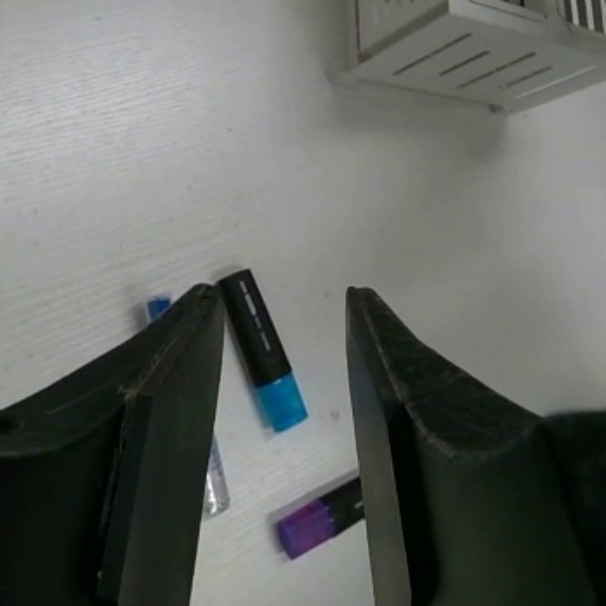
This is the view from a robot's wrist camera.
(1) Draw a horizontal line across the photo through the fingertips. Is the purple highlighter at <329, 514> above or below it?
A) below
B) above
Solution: A
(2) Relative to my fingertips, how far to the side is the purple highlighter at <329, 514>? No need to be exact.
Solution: right by 19mm
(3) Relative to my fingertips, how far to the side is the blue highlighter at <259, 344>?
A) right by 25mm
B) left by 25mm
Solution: B
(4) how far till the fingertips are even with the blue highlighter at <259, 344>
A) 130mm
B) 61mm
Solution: A
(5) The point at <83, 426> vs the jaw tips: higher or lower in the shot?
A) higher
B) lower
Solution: B
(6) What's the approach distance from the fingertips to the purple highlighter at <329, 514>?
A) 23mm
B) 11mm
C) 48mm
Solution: C
